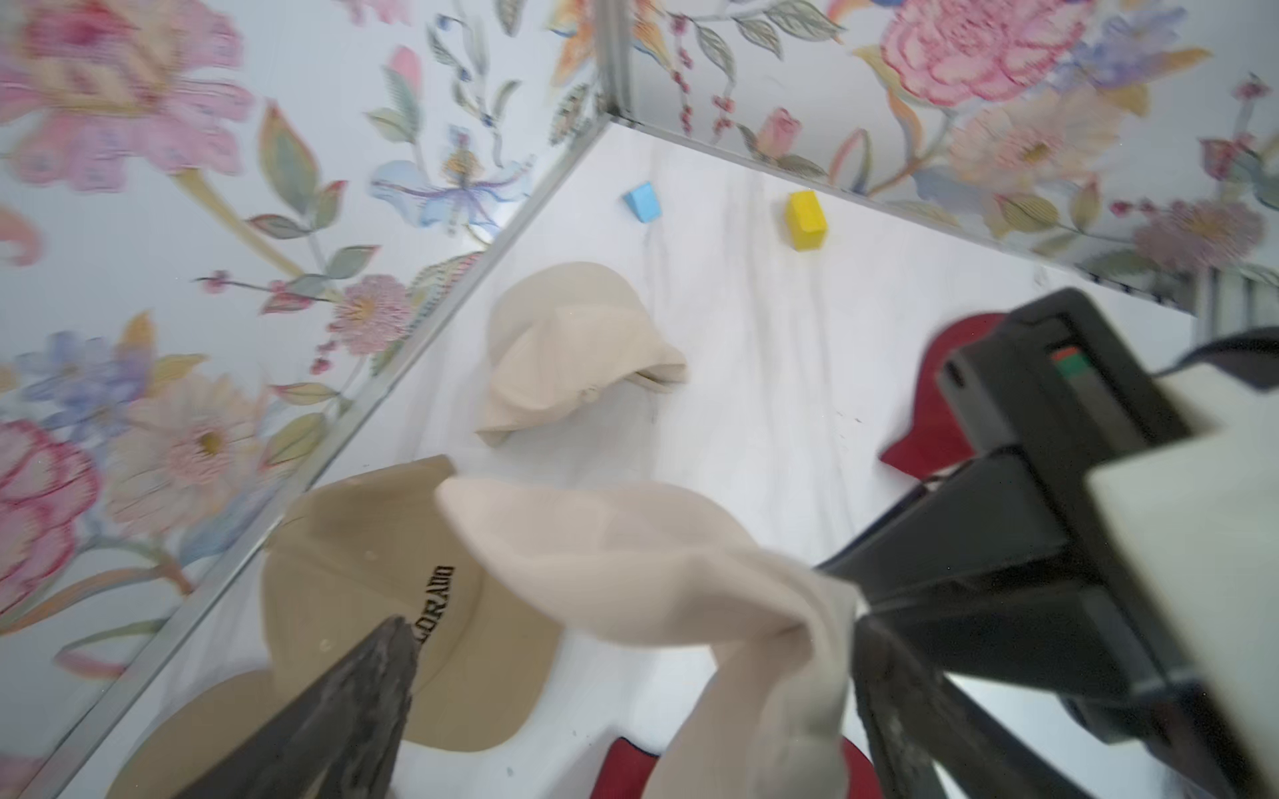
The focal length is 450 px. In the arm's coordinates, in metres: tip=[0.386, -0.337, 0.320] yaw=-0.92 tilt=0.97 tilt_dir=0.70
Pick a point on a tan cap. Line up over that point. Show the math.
Tan cap: pixel (366, 556)
Going straight down, the gripper lands at: (662, 648)
Offset right in the picture ~ -0.206 m
Offset up in the picture ~ 0.054 m
Picture right, in the arm's axes = (cos(yaw), sin(yaw)) = (cos(-0.92), sin(-0.92)) = (0.606, -0.796)
Picture up, in the arm's axes = (-sin(yaw), cos(yaw)) = (0.796, 0.606)
Move = offset right * picture right + offset up * picture up = -0.206 * (0.606, -0.796) + 0.054 * (0.796, 0.606) = (-0.082, 0.197) m
Target = tip + move = (0.386, -0.337) + (-0.082, 0.197) = (0.304, -0.140) m
Length of the move = sqrt((-0.082)**2 + 0.197**2) = 0.213 m
Lined up before the move (within 0.02 m)? 0.213 >= 0.02, so no
